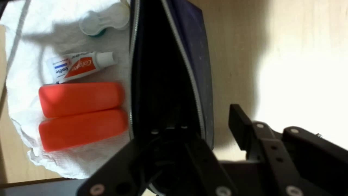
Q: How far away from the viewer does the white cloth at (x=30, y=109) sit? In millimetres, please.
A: 269 millimetres
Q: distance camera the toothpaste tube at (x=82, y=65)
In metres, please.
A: 0.249 metres
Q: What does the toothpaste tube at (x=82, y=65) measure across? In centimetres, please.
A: 3.2 centimetres
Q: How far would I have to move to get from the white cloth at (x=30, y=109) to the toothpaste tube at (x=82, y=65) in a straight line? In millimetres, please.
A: 98 millimetres
